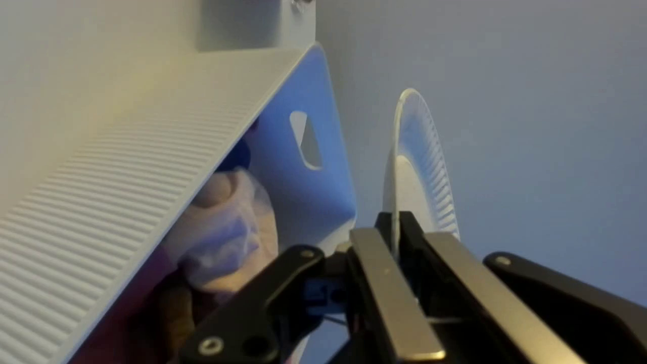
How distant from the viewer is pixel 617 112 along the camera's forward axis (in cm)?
61.3

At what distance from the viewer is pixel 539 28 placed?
60.4cm

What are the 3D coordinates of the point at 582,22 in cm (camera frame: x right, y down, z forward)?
(40.4, -25.4, 58.4)

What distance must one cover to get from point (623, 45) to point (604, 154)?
0.179 metres

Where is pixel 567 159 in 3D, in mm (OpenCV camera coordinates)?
(432, -43, 662)

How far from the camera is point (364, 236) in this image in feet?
0.421

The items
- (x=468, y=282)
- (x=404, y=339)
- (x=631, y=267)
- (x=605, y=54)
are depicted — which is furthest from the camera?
(x=631, y=267)

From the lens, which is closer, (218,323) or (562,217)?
(218,323)

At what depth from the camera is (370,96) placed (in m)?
0.724

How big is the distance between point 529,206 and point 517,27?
1.070ft

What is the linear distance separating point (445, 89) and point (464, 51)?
0.227ft

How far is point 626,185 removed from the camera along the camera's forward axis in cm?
65.0

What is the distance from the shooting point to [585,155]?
2.136 feet

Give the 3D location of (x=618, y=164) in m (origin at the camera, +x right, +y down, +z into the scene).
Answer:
(0.506, -0.034, 0.641)

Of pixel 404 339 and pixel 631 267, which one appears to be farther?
pixel 631 267

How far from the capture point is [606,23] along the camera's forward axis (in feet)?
1.889

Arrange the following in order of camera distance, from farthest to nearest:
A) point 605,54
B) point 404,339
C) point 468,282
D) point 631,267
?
point 631,267
point 605,54
point 468,282
point 404,339

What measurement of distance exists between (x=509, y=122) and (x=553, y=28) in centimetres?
16.0

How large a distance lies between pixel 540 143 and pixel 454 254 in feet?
2.161

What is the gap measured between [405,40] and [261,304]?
663mm

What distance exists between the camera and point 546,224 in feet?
2.344

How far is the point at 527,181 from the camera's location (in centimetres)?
69.5

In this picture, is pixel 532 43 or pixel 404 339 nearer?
pixel 404 339
